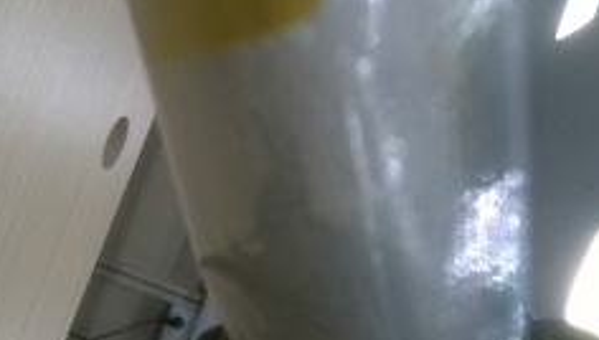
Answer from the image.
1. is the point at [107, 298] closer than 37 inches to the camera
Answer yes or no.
No.
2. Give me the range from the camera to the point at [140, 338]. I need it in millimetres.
1842 millimetres.
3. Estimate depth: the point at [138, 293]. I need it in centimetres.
182.8 centimetres.
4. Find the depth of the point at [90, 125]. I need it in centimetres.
45.0 centimetres.
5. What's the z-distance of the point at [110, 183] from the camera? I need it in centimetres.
55.5 centimetres.
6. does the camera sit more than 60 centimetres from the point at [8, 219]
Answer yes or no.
No.
